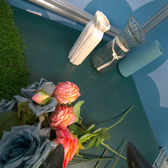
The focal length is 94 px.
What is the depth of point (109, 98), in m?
0.435
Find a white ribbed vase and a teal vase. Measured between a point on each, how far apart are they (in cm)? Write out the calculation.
White ribbed vase: pixel (89, 39), depth: about 27.1 cm
Teal vase: pixel (140, 58), depth: about 46.8 cm
Gap across the image: about 24.2 cm
Depth gap = 46.8 - 27.1 = 19.7 cm
Total distance = sqrt(gap across the image^2 + depth gap^2) = sqrt(24.2^2 + 19.7^2) = 31.2 cm
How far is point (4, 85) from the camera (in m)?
0.217
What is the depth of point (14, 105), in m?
0.192
